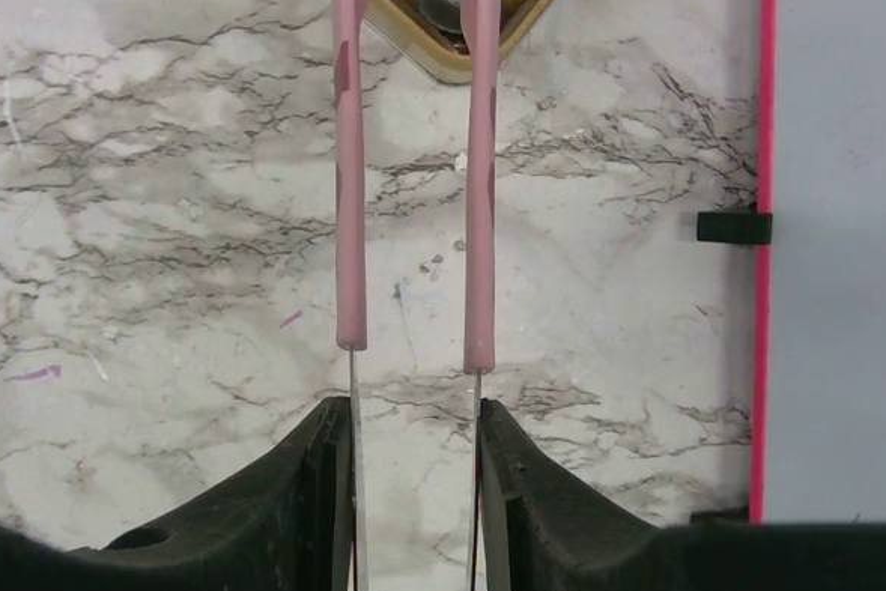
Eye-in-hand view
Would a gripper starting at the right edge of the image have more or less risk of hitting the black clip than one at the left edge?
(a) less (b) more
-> (b) more
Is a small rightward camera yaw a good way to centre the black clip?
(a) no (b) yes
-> (b) yes
